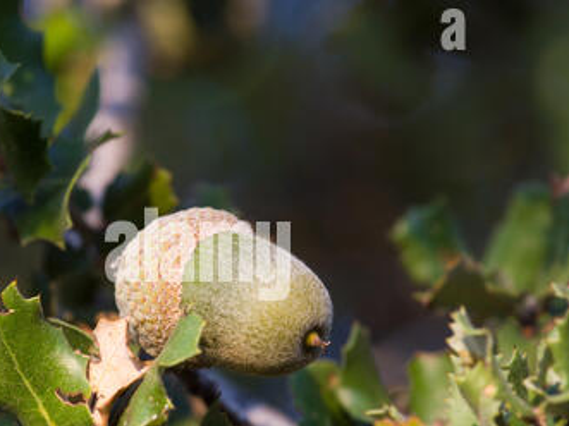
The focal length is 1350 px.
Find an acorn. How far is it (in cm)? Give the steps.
Location: (222, 292)
Endpoints: (122, 253), (327, 334)
Size in pixels = √((327 − 122)² + (334 − 253)²) = 220 px
Real size ≈ 2.8 cm
Depth = focal length × real size ÷ size in pixels = 1350 × 2.8 ÷ 220 = 17.2 cm
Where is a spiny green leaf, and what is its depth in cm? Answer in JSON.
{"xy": [33, 371], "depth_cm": 17.5}
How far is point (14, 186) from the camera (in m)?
0.210
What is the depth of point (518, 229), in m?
0.255
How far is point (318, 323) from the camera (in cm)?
17.5
